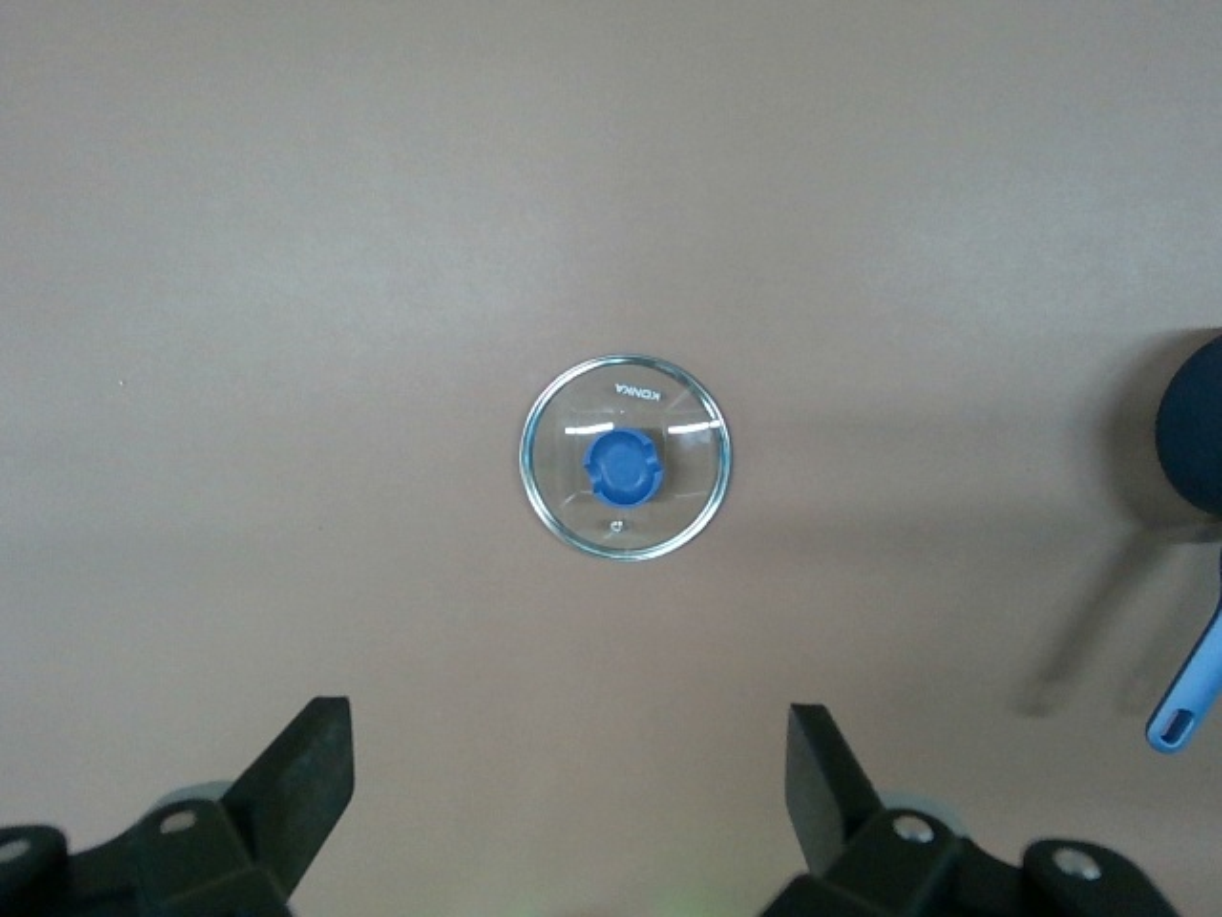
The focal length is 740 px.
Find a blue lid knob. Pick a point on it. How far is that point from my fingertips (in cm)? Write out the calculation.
Where the fingertips would meet: at (570, 746), depth: about 16.4 cm
Blue lid knob: at (621, 463), depth: about 56.4 cm
Forward = object depth - fingertip depth = 56.4 - 16.4 = 40.0 cm
Right of the fingertips: about 1.4 cm
Down from the fingertips: about -6.5 cm
Distance = sqrt(forward^2 + right^2 + down^2) = sqrt(40.0^2 + 1.4^2 + (-6.5)^2) = 40.5 cm
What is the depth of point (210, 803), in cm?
10.8
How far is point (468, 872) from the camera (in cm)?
68.7
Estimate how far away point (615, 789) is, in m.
0.67
